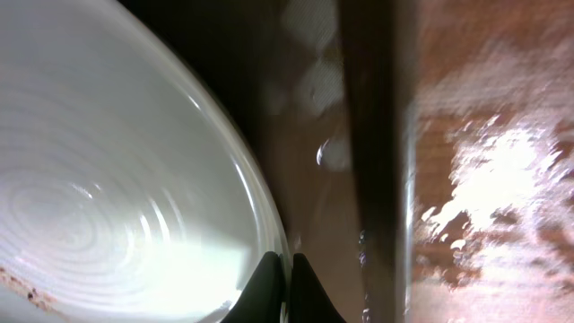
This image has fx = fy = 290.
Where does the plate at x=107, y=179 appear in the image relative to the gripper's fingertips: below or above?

The plate at x=107, y=179 appears above the gripper's fingertips in the image.

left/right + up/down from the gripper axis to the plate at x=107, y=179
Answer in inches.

Move 2.5 inches to the left and 0.8 inches up.

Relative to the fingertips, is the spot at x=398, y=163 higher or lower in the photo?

The spot at x=398, y=163 is higher in the photo.

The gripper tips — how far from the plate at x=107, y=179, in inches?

Something like 2.8 inches.

